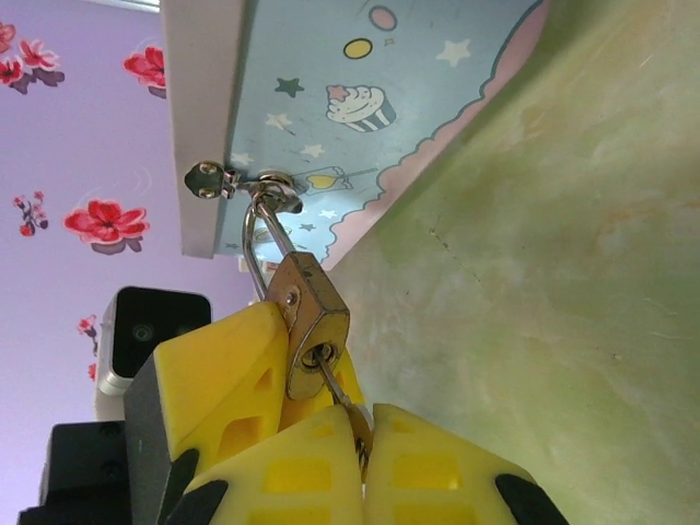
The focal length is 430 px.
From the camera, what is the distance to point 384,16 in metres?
0.091

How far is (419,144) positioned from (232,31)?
63mm

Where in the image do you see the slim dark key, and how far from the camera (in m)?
[337, 387], 0.102 m

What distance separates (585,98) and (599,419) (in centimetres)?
7.5

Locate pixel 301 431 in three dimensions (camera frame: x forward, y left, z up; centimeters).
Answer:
(7.9, 1.0, -3.1)

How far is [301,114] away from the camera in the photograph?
0.373 feet

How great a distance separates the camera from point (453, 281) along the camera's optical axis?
15.2 cm

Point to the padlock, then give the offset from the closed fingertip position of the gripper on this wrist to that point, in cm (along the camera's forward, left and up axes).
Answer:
(314, 317), offset (0.5, 1.1, 2.4)

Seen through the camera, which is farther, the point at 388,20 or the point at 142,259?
the point at 142,259

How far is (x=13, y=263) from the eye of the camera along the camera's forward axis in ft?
2.056

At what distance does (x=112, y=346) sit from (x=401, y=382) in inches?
4.74

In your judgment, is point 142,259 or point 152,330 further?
point 142,259

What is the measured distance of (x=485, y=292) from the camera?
135 millimetres

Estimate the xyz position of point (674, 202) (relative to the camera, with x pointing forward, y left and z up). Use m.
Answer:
(0.081, -0.062, 0.012)

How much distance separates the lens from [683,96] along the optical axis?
3.14 inches

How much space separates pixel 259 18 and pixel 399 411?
8.7cm

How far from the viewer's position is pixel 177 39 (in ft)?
0.298

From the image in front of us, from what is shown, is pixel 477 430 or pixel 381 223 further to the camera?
pixel 381 223

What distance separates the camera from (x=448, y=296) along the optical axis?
15.4cm
